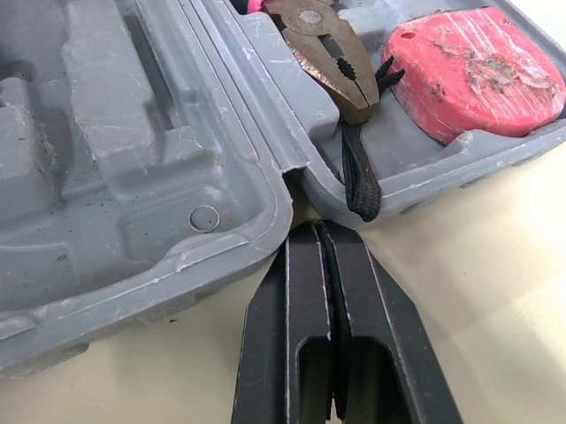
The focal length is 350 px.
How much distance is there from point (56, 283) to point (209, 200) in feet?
0.140

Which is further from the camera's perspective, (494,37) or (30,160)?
(494,37)

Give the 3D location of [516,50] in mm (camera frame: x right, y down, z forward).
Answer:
(80, -54, 117)

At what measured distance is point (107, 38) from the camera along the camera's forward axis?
0.353 ft

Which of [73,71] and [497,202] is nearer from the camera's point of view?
[73,71]

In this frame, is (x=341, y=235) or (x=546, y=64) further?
(x=546, y=64)

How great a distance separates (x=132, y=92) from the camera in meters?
0.098

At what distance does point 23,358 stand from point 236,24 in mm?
105

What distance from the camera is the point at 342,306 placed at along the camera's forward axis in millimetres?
62

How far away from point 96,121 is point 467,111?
10.5 cm

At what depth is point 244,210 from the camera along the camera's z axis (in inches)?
3.69

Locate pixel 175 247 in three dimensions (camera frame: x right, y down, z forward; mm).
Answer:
(-23, 8, 74)

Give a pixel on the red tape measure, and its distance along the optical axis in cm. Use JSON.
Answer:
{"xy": [478, 71], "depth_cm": 11.1}

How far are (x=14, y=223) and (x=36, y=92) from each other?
50 mm

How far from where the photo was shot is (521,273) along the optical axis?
0.373 feet

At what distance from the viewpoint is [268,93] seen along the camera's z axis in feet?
0.321

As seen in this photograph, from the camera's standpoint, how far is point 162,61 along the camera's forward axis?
11.4 cm

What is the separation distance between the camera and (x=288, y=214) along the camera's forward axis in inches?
3.09
